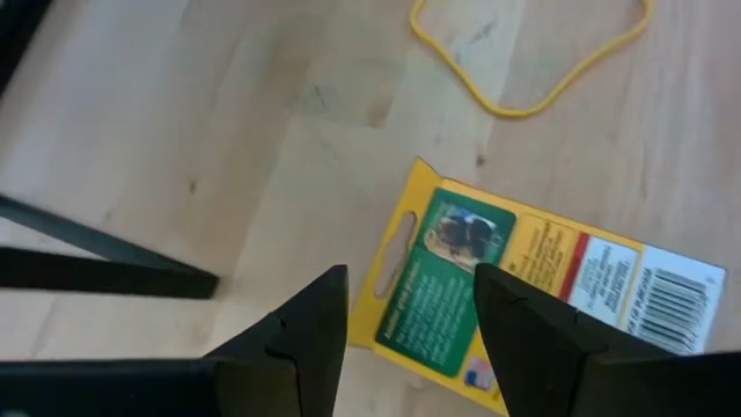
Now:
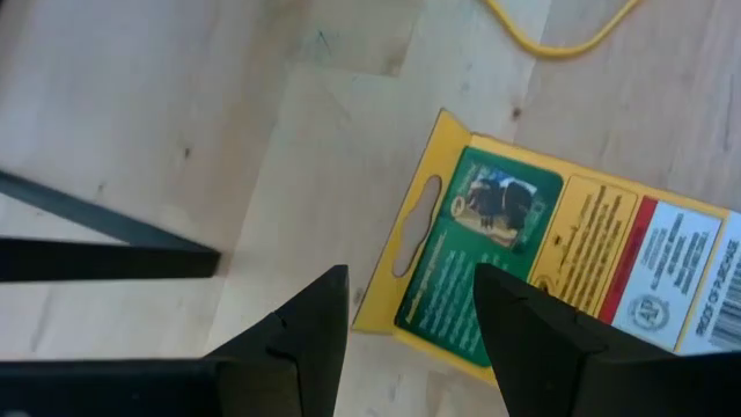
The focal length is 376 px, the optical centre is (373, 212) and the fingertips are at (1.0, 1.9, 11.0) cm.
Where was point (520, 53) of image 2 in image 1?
[482, 113]
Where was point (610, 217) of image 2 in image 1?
[554, 248]
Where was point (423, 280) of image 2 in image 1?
[400, 300]
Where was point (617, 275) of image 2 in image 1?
[562, 296]
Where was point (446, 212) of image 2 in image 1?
[420, 242]
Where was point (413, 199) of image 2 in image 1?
[393, 230]
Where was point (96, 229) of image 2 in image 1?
[98, 254]
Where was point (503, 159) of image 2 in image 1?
[467, 199]
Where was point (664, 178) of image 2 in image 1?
[597, 219]
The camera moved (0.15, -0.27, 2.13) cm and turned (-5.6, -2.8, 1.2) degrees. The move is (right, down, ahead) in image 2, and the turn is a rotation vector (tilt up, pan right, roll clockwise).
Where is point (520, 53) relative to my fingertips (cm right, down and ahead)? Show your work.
Match in image 1: (482, 113)
Lens distortion: small, but there's too little parallax to triangulate reliably
Depth by eye: about 13.2 cm
Right of the camera = (x - centre x) * depth / focal length = (520 - 373) * 13.2 / 376 = 5.2 cm
Down from the camera = (y - centre y) * depth / focal length = (53 - 212) * 13.2 / 376 = -5.6 cm
Offset = (right, down, depth) - fingertips = (5.2, -5.6, 13.2) - (1.0, 1.9, 11.0) = (4.2, -7.5, 2.2) cm
Would closing now pinch that exact spot? no
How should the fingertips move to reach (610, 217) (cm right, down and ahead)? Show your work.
Match in image 1: (554, 248)
Lens distortion: small
Without the rotation = (554, 248) rotated by (5.6, 2.8, -1.2) degrees = (577, 208)
Parallax in x = 577 - 610 = -33 px
Pixels from centre = 577 - 373 = 204 px
Depth = (focal length * move right - pixels from centre * move ahead) / parallax = (376 * 0.15 - 204 * 2.13) / (-33) = (56.4 - 434.52) / (-33) = -378.12 / (-33) = 11.5 cm
Right of the camera = (x - centre x) * depth / focal length = (610 - 373) * 11.5 / 376 = 7.2 cm
Down from the camera = (y - centre y) * depth / focal length = (217 - 212) * 11.5 / 376 = 0.2 cm
Offset = (right, down, depth) - fingertips = (7.2, 0.2, 11.5) - (1.0, 1.9, 11.0) = (6.2, -1.7, 0.5) cm
Would closing now pinch that exact spot? no
